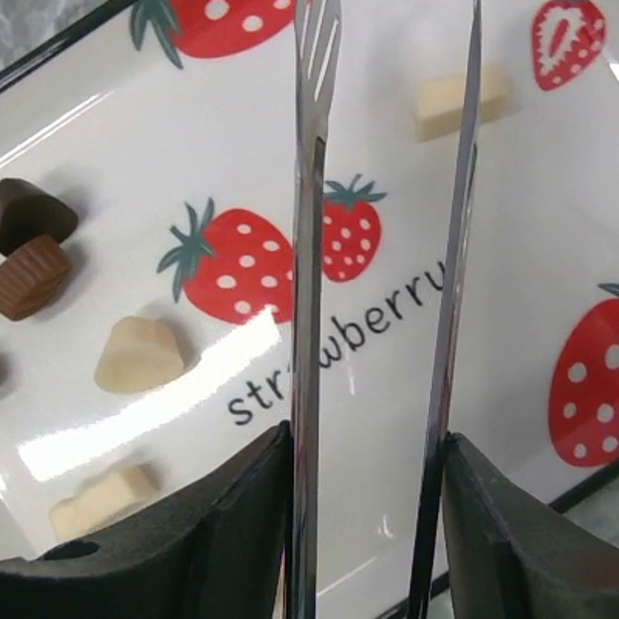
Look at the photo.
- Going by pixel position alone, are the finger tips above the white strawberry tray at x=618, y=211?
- No.
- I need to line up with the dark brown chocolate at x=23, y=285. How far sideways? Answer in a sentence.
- The horizontal offset in the image from the tool tip to the dark brown chocolate at x=23, y=285 is 5.3 inches left.
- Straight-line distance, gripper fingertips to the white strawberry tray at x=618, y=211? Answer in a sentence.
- The white strawberry tray lies roughly 6.5 inches from the fingertips.
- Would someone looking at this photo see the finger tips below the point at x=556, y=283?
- Yes.
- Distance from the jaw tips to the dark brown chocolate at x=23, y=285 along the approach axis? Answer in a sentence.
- The fingertips would draw even with the dark brown chocolate at x=23, y=285 after a forward move of 3.5 inches.
